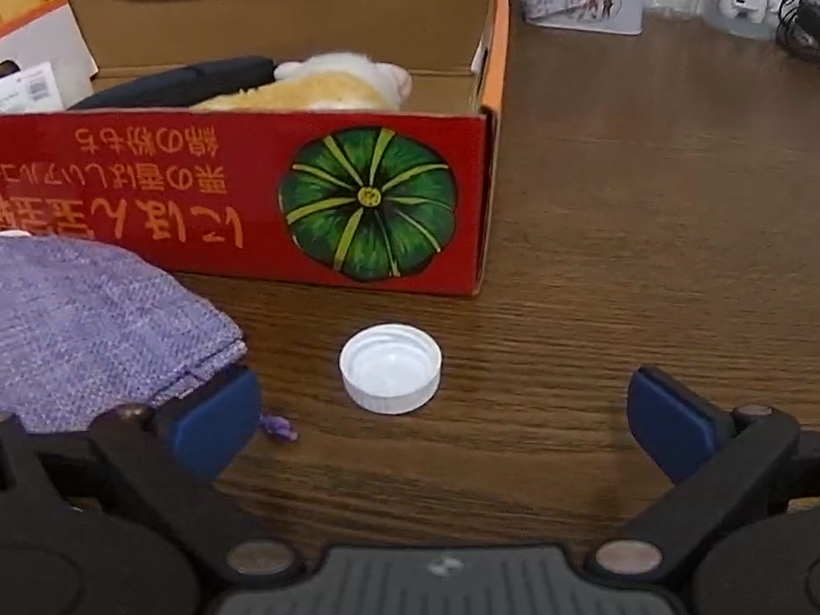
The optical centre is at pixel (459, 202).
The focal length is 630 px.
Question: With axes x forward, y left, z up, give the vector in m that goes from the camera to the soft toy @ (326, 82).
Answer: (0.234, 0.046, 0.055)

